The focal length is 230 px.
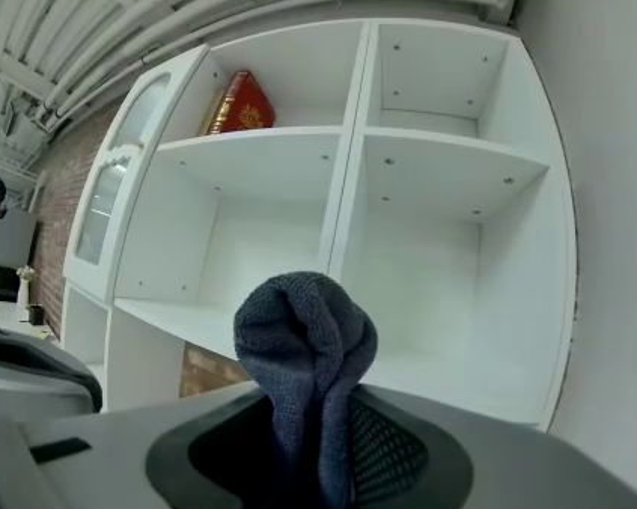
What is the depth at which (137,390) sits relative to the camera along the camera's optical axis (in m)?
0.385

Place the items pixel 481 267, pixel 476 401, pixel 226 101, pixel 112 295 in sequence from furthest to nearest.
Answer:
1. pixel 226 101
2. pixel 481 267
3. pixel 112 295
4. pixel 476 401

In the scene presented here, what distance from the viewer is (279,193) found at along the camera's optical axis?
53.3 cm

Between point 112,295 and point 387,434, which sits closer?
point 387,434

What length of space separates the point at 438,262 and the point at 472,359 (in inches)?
8.15

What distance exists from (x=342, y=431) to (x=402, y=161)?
0.340 metres

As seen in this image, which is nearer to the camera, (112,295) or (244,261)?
(112,295)

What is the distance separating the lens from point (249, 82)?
49.9 centimetres

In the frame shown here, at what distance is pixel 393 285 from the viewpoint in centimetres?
46.5

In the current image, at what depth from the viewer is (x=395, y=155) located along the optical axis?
0.310m

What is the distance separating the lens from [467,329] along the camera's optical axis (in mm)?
408

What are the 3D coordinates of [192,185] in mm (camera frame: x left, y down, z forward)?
(303, -169, 501)

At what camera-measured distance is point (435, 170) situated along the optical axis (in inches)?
12.49

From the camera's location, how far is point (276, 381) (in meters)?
0.084

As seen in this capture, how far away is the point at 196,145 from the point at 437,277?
53.5 cm

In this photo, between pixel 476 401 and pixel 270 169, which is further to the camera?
pixel 270 169

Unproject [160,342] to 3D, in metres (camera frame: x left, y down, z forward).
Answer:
(0.379, 0.204, 0.455)

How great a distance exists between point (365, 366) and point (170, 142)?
1.847ft

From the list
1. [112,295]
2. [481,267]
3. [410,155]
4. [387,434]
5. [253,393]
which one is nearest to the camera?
[387,434]

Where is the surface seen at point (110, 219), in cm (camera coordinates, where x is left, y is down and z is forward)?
(41.6, -7.9, 36.4)

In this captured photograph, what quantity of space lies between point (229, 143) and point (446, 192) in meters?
0.379

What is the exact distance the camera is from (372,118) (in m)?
0.340

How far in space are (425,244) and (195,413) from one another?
1.609 ft
